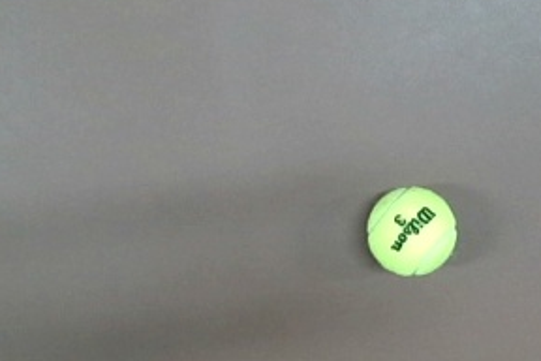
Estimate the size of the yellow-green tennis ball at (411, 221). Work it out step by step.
Real size ≈ 6.6 cm
Endpoints: (411, 187), (411, 275)
Size in the image = 275 − 187 = 88 px
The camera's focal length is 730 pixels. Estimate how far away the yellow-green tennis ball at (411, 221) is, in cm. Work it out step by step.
Depth = focal length × real size ÷ size in the image = 730 × 6.6 ÷ 88 = 54.8 cm
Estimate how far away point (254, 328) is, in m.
0.615
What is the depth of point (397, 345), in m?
0.615
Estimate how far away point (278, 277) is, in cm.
60.5
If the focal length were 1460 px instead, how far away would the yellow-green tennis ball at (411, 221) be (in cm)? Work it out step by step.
Depth = focal length × real size ÷ size in the image = 1460 × 6.6 ÷ 88 = 109.5 cm
